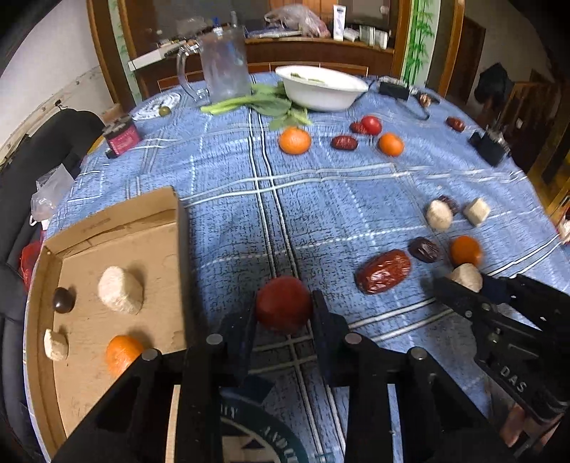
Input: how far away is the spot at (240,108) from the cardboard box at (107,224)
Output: It comes to 27.5cm.
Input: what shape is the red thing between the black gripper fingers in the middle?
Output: it's round, pretty much like a ball.
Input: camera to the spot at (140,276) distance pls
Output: Around 15.7cm.
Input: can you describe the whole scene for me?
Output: a table with a blue cloth with white lines has fruit and other small food-like items scattered over it, with a cardboard box on the left and a white bowl and a clear pitcher toward the back. black gripper fingers reach in from the bottom around a round red item, and another black gripper is at the right. there's wooden furniture in the background.
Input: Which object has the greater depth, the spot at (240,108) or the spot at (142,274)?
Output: It's the spot at (240,108).
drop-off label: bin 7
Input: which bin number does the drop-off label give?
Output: bin 7
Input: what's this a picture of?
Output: it shows black robot grippers working over a blue cloth-covered table with fruit and other small items on it, next to an open cardboard box.
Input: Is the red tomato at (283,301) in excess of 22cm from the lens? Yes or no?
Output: no
